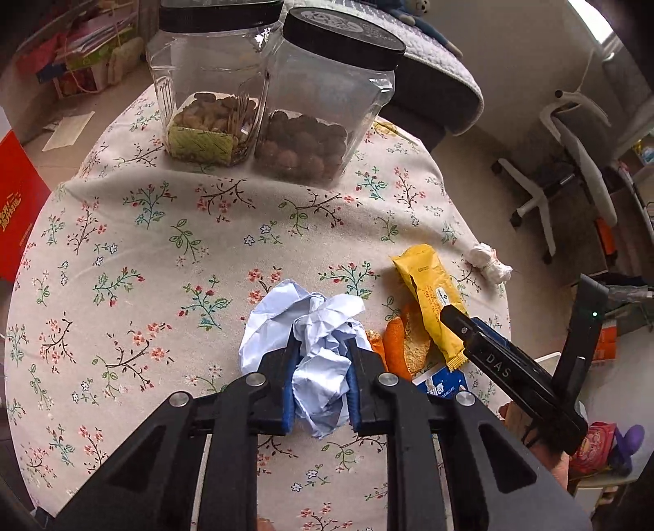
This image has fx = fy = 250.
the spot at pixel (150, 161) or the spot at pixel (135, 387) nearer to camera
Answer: The spot at pixel (135, 387).
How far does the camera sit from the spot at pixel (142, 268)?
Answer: 16.8 cm.
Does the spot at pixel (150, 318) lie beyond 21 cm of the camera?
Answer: No.
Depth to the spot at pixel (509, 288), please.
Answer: 70.9 cm.
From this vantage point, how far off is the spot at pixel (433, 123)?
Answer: 44.0 cm.
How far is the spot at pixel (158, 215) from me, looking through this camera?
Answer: 18.7 cm.
